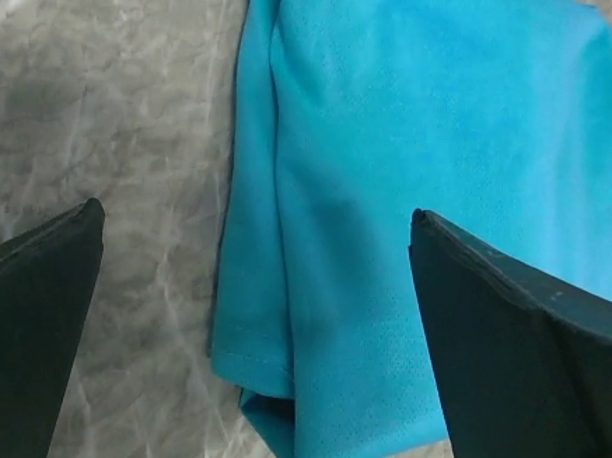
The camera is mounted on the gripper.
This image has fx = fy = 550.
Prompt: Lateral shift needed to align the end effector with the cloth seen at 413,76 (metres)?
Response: 0.055 metres to the right

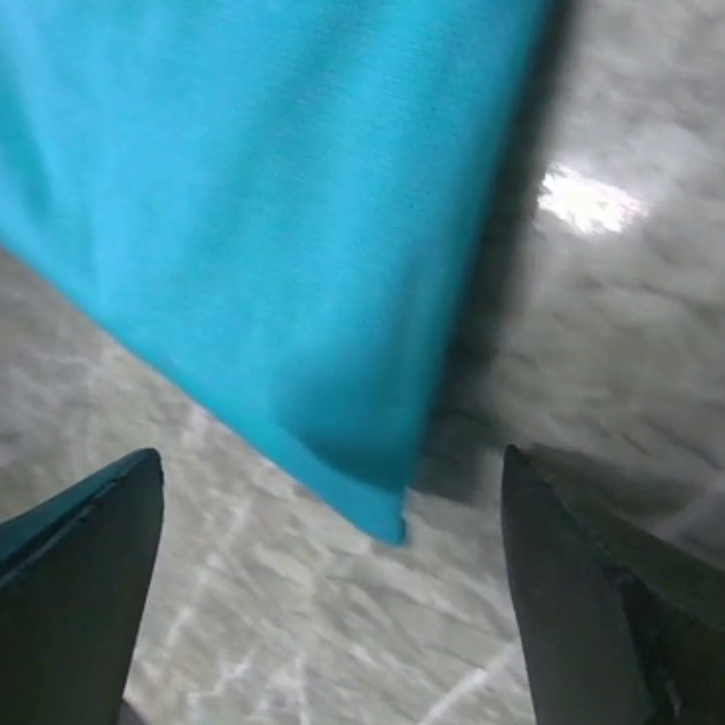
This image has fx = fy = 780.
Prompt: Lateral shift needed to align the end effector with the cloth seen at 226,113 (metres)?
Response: 0.020 metres to the left

